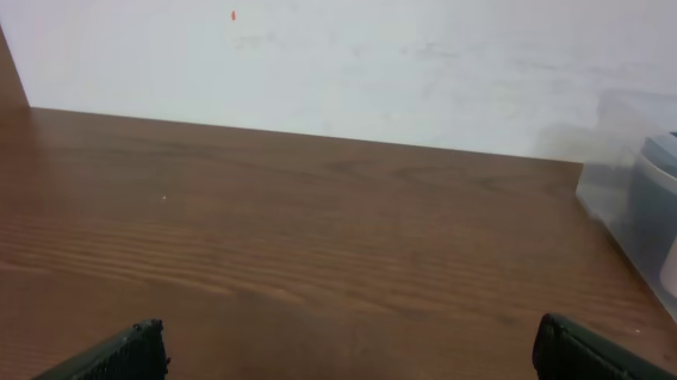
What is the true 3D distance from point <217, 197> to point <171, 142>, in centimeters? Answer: approximately 16.6 centimeters
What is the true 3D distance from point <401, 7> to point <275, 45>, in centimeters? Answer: approximately 17.9 centimeters
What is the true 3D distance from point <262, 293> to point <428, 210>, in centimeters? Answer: approximately 22.3 centimeters
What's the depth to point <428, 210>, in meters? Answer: approximately 0.455 meters
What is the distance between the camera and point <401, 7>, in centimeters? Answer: approximately 51.3 centimeters
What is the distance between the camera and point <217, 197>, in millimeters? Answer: approximately 440 millimeters
